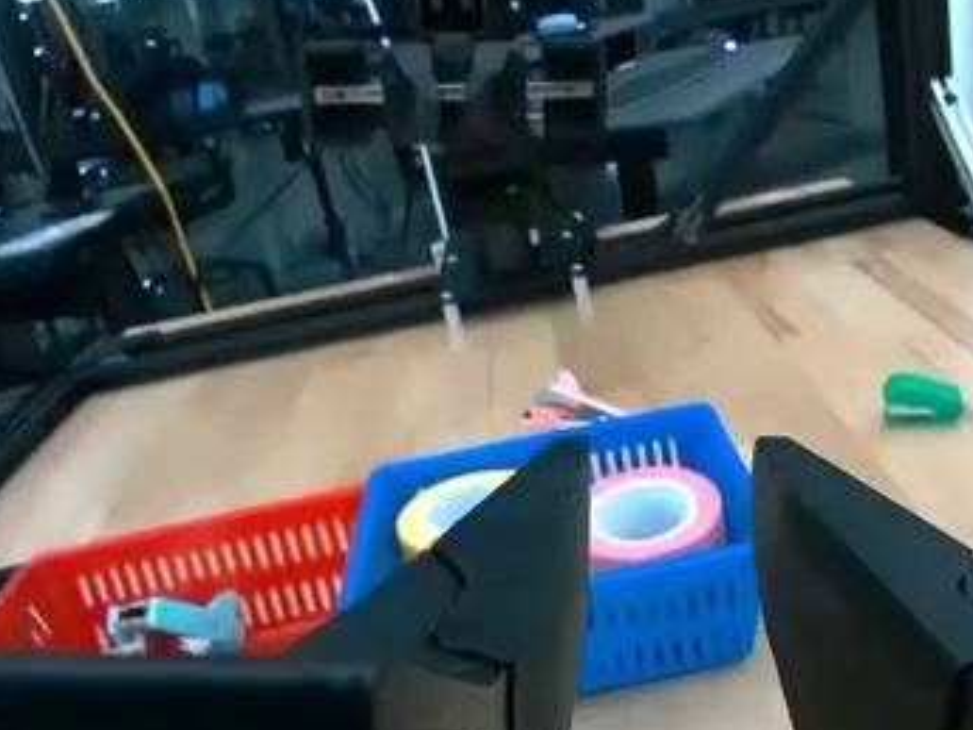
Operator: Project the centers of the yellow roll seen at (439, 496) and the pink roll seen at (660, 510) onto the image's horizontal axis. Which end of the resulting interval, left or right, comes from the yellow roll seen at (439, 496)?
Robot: left
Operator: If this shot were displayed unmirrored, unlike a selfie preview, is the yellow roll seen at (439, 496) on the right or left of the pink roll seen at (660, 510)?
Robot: left
